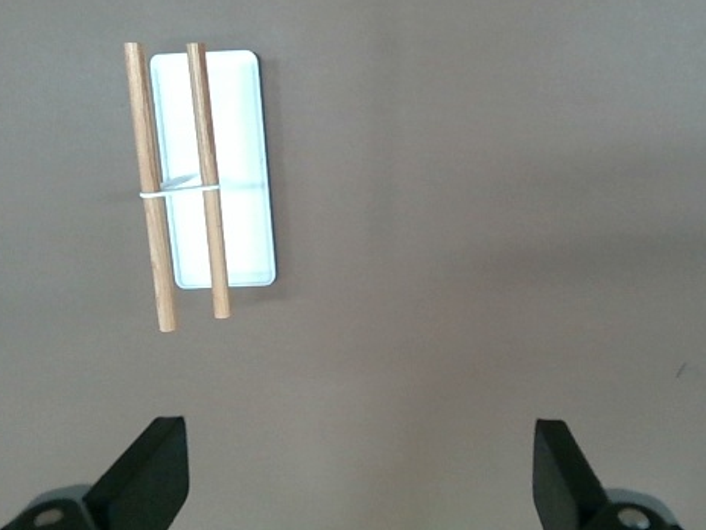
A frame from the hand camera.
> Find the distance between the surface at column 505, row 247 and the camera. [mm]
619 mm
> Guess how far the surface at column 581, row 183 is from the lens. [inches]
23.5 in
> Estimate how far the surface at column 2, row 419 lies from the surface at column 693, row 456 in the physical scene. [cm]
78.9 cm
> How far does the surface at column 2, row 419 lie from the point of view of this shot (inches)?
27.5 in
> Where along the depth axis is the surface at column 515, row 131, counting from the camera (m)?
0.589 m
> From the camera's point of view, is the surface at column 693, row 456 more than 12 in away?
Yes
